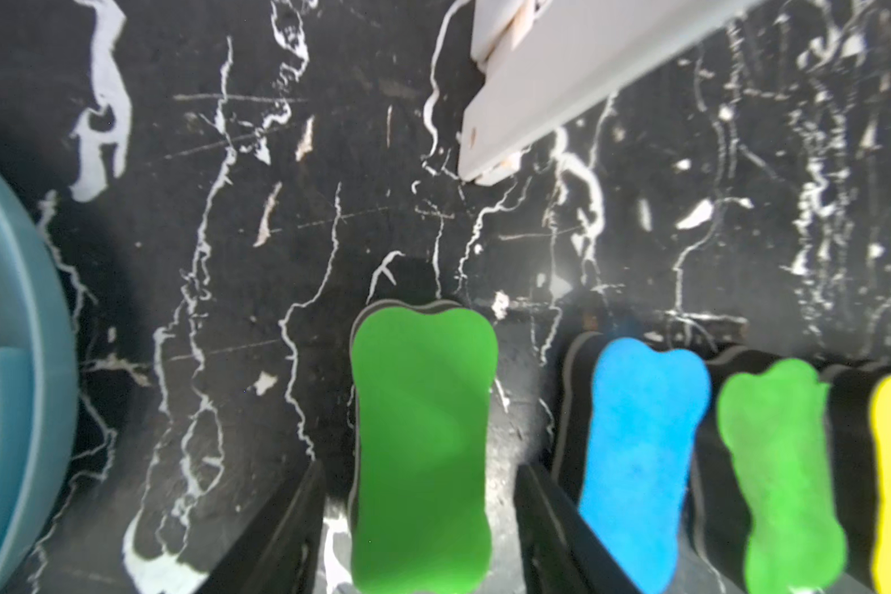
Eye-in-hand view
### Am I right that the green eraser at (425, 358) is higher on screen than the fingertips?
Yes.

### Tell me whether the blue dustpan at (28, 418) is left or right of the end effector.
Left, no doubt.

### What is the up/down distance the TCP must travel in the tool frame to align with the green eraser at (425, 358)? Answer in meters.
Approximately 0.02 m up.

